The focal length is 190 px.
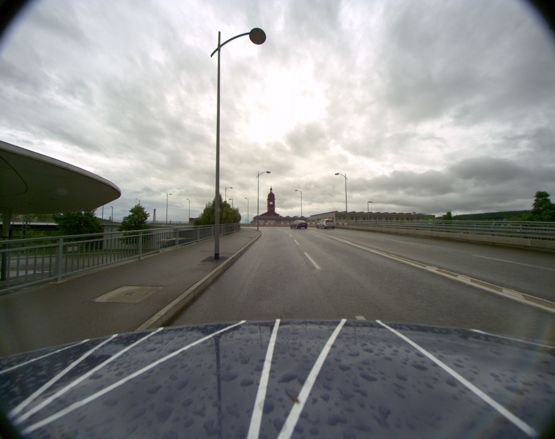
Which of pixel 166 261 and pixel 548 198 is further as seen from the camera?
pixel 548 198

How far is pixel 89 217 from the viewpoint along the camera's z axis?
1726 inches

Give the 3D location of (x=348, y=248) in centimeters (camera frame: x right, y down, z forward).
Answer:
(376, 144, 1056)

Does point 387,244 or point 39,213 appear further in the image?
point 39,213

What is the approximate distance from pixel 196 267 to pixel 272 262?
9.22 ft

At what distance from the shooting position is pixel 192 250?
9467 millimetres

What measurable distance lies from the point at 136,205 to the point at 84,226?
1019cm

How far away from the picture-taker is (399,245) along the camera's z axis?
451 inches

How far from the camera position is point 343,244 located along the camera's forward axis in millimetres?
12103

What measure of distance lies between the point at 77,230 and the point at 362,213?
257 ft

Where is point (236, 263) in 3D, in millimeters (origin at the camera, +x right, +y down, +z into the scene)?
(-1696, 1670, 7822)

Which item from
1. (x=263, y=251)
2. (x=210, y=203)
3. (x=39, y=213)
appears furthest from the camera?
(x=39, y=213)

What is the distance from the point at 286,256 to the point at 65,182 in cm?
1219

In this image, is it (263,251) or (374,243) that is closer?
(263,251)

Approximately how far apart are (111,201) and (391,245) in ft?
76.7

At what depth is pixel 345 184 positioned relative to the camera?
101ft

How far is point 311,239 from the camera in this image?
1536 centimetres

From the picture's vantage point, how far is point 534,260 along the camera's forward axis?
7317 mm

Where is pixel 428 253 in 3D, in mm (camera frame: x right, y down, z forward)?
(6961, 1450, 9022)

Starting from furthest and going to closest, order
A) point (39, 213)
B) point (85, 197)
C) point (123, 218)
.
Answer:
point (123, 218) > point (39, 213) > point (85, 197)

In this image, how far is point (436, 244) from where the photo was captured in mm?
11903

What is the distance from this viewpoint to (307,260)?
777 cm

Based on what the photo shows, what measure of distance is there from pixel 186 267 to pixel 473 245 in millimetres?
14856
